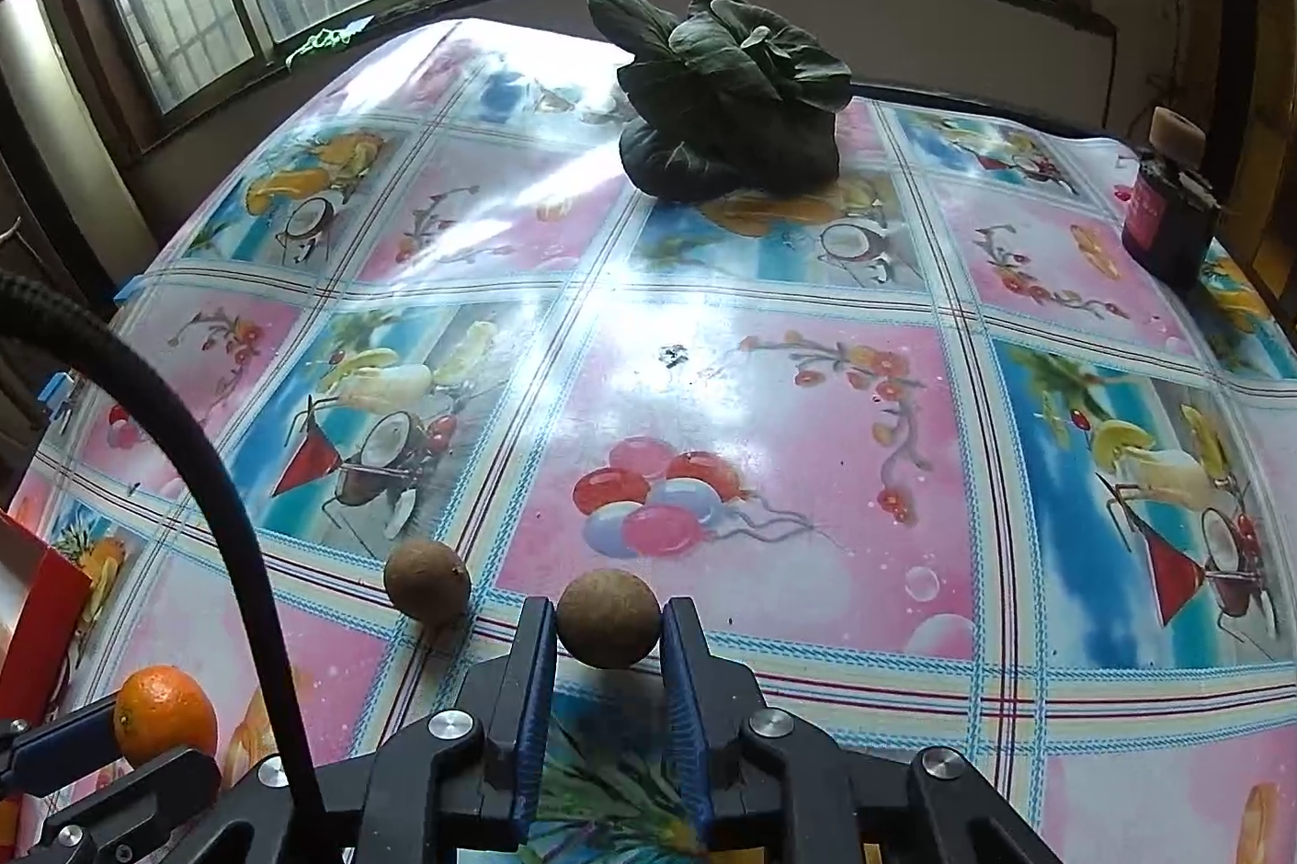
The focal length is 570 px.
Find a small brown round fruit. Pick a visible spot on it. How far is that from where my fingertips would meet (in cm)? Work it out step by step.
Where the fingertips would meet: pixel (602, 630), depth ≈ 12.9 cm
Small brown round fruit: pixel (609, 617), depth ≈ 11.4 cm
Forward = object depth − fingertip depth = 11.4 − 12.9 = -1.5 cm
Right of the fingertips ≈ 0.1 cm
Down from the fingertips ≈ -0.7 cm
Total distance = √(forward² + right² + down²) = √((-1.5)² + 0.1² + (-0.7)²) = 1.7 cm
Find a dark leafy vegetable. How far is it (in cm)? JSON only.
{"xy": [727, 97], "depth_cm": 23.1}
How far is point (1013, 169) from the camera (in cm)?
25.2
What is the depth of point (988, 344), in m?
0.17
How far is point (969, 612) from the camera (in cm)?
11.8
